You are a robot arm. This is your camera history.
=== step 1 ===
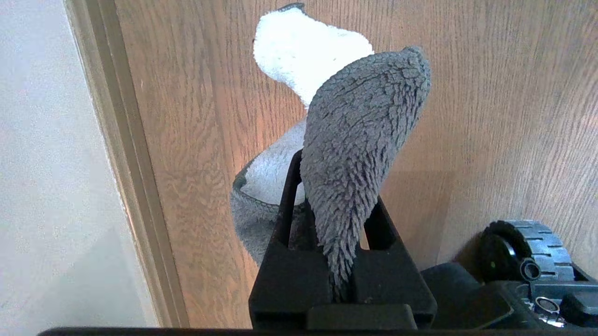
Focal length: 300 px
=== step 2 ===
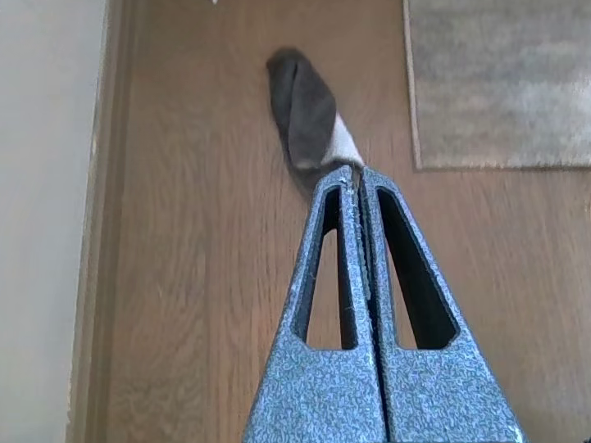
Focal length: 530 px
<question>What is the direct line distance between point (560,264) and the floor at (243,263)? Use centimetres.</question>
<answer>about 41.3 centimeters</answer>
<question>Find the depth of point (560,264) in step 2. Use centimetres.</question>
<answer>about 68.6 centimeters</answer>
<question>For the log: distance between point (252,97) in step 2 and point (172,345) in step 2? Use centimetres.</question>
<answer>about 35.1 centimeters</answer>
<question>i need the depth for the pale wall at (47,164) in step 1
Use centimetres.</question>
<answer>about 31.2 centimeters</answer>
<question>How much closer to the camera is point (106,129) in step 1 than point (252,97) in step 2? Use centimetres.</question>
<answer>35.7 centimeters</answer>
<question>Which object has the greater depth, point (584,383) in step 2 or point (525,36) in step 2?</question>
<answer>point (525,36) in step 2</answer>
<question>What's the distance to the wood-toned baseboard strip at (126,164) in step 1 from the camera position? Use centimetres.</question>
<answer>about 42.9 centimeters</answer>
